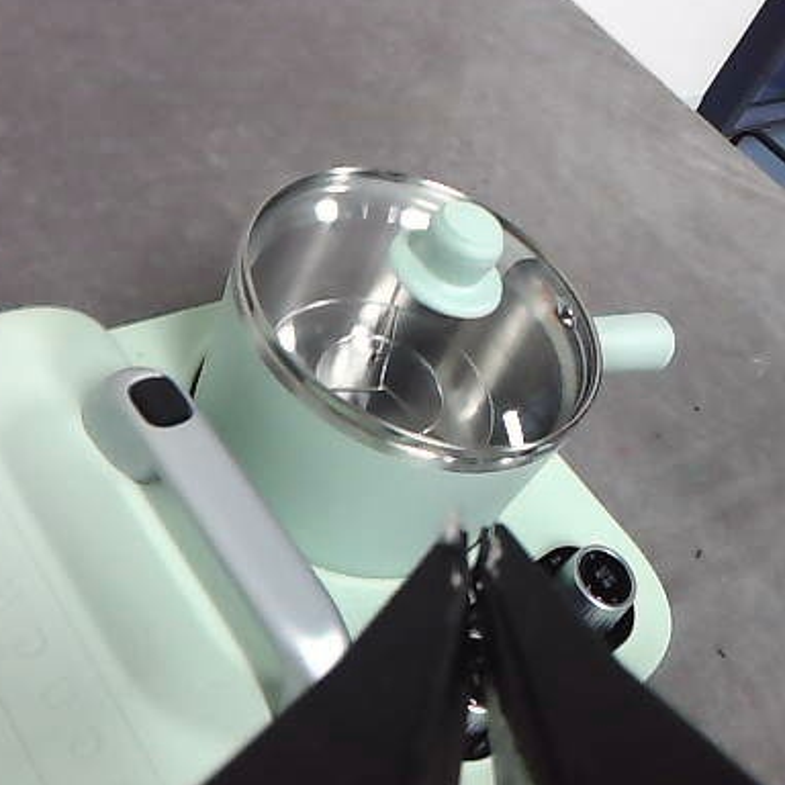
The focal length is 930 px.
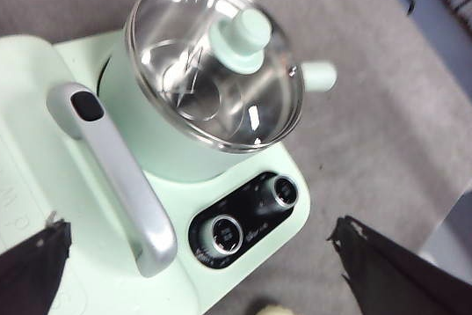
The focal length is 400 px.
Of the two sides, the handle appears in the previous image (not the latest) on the right.
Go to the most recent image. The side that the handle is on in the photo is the left.
